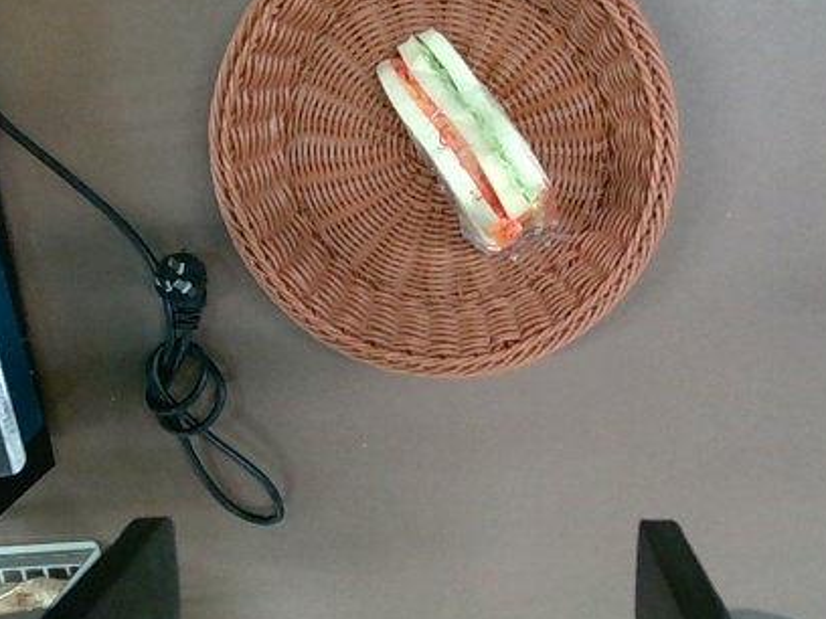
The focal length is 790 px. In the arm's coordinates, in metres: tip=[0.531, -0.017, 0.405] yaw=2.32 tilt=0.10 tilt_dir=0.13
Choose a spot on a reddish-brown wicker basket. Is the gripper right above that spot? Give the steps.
Reddish-brown wicker basket: pixel (341, 221)
Going straight down, the gripper lands at: (478, 244)
Error right in the picture ≈ -0.100 m
Error up in the picture ≈ -0.003 m
Picture right, in the arm's axes = (cos(yaw), sin(yaw)) = (cos(2.32), sin(2.32)) = (-0.681, 0.732)
Picture up, in the arm's axes = (-sin(yaw), cos(yaw)) = (-0.732, -0.681)
Move = error right × picture right + error up × picture up = -0.100 × (-0.681, 0.732) + (-0.003) × (-0.732, -0.681) = (0.070, -0.071) m
New position = tip + move = (0.531, -0.017) + (0.070, -0.071) = (0.601, -0.088) m
Length of the move = √(0.070² + (-0.071)²) = 0.100 m
Lined up (within 0.02 m)? 0.100 ≥ 0.02, so no
